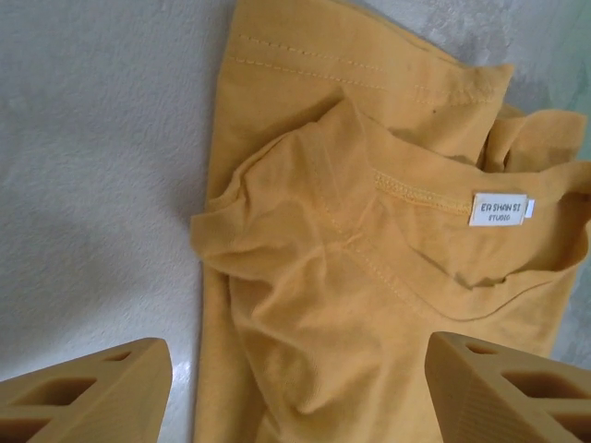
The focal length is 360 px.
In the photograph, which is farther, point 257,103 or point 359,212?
point 359,212

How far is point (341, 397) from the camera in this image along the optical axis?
129mm

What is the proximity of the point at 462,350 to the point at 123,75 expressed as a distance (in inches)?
4.28

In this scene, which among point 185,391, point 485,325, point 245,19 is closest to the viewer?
point 245,19

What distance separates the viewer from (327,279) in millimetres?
128

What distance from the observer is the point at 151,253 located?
4.34 inches

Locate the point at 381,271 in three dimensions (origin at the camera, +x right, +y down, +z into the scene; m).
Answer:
(0.036, 0.021, 0.144)

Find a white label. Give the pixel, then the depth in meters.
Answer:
[499,209], 0.186 meters

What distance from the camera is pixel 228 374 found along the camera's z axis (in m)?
0.130

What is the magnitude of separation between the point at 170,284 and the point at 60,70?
6.7 centimetres

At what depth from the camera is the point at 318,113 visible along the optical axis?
12.6 cm

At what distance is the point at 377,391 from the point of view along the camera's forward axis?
139 millimetres

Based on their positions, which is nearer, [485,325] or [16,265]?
[16,265]

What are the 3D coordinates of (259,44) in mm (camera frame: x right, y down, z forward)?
(-10, -53, 109)

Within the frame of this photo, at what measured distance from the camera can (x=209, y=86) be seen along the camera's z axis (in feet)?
0.363

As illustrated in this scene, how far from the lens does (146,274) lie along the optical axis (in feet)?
0.362

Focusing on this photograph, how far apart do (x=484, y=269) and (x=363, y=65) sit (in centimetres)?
13.2

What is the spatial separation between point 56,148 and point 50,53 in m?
0.022
